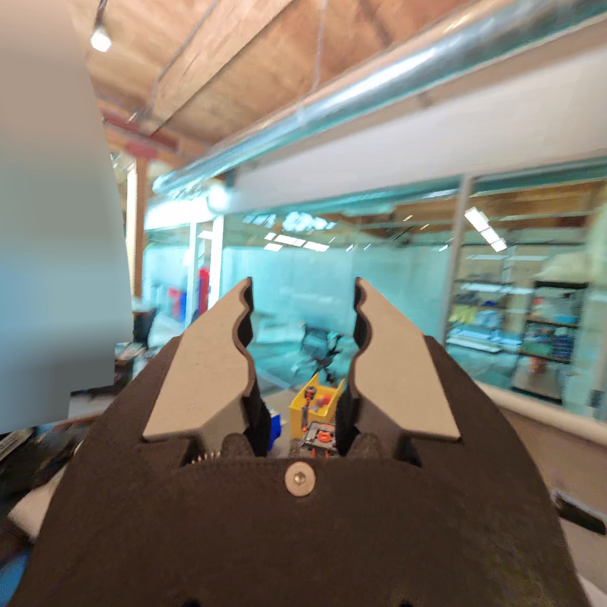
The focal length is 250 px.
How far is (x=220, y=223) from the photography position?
4.565 m

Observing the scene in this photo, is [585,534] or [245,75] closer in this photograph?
[585,534]

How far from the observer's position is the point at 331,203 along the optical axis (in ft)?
10.137

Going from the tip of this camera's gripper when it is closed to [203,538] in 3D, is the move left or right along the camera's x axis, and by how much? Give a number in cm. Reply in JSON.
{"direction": "left", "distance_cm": 1.7}

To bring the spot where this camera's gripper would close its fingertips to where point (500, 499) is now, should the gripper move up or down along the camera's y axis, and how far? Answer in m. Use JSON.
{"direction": "down", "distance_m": 0.054}

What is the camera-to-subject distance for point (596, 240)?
4054 millimetres

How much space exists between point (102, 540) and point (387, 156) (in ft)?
9.351

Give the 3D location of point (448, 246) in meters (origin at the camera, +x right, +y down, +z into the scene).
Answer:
(1.215, -0.477, 2.130)

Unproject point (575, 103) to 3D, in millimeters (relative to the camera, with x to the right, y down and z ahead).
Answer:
(1649, -1214, 1543)

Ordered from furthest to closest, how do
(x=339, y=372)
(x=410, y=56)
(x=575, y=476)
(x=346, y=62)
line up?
(x=339, y=372) > (x=346, y=62) > (x=410, y=56) > (x=575, y=476)

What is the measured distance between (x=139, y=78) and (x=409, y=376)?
4129 millimetres

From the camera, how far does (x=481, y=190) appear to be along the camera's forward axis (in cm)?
222.4

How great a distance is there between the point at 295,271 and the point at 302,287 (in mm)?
249

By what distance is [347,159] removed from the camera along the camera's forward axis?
8.802 ft

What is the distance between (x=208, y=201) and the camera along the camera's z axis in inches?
190.78

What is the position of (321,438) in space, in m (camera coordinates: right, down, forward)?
(0.040, 0.298, 0.565)

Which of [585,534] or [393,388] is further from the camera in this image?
[585,534]

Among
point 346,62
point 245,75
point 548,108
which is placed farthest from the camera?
point 245,75

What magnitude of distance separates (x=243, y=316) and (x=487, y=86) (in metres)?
2.695

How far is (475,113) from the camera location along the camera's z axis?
6.190 ft

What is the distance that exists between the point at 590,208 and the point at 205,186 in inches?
265.09

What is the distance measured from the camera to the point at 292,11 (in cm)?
193.0

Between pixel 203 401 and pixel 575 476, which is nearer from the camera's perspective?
pixel 203 401

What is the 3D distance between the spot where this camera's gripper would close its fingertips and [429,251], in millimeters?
2350

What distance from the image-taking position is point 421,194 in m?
2.664

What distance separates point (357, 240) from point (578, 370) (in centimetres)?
223.3

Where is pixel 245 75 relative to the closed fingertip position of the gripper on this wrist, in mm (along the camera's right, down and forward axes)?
(-599, -2324, 2463)
